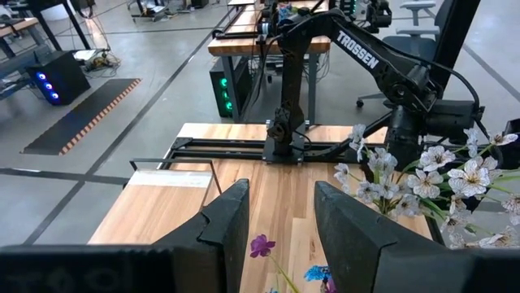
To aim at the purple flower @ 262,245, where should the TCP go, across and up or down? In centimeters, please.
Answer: Go 0.9 cm left and 18.7 cm down.
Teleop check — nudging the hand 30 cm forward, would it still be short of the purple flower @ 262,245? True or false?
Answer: False.
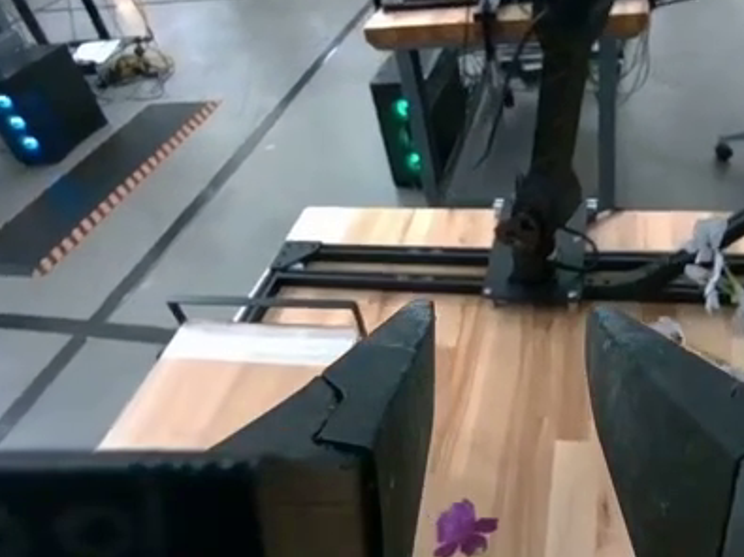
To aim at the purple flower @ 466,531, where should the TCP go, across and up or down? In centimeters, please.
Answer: Go 0.9 cm left and 20.8 cm down.
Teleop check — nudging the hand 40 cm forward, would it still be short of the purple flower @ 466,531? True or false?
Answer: False.
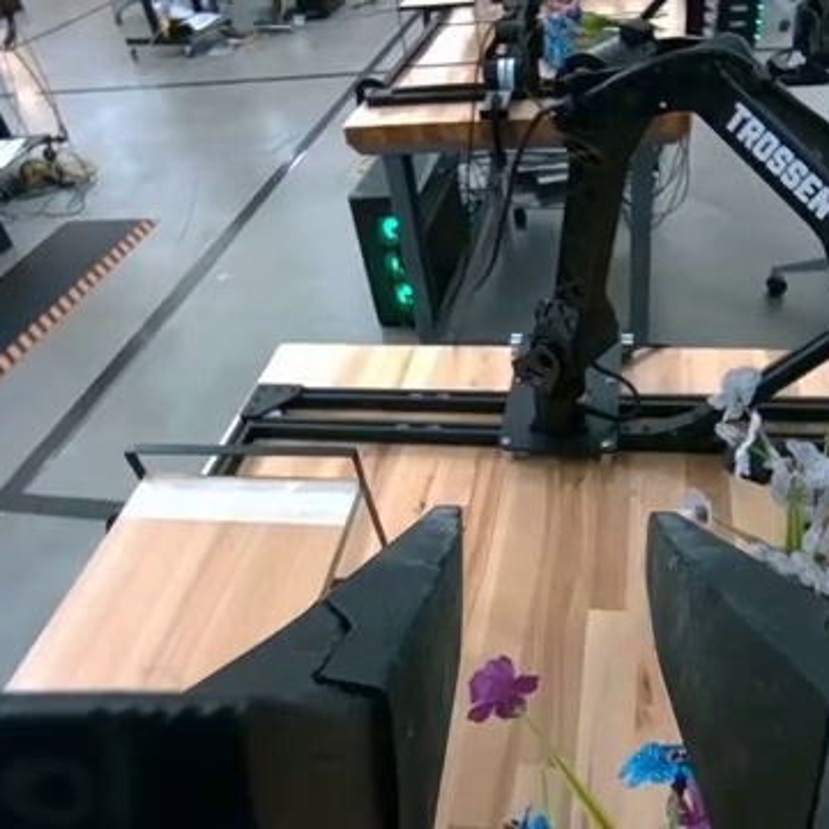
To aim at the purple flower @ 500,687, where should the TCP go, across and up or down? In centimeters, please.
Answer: Go 0.9 cm left and 18.5 cm down.
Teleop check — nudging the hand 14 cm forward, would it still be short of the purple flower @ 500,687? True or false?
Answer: True.
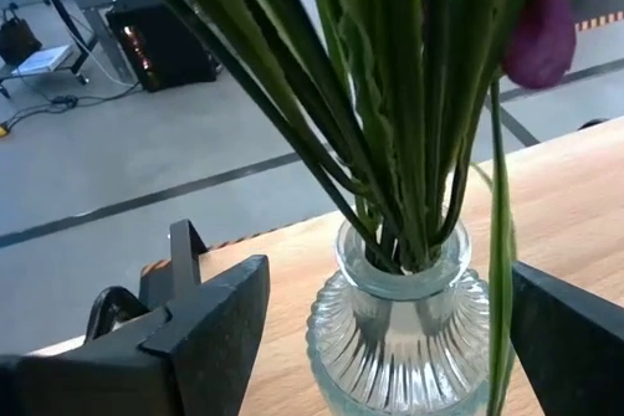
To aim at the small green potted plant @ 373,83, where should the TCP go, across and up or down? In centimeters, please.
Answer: Go 0.7 cm left and 5.2 cm up.
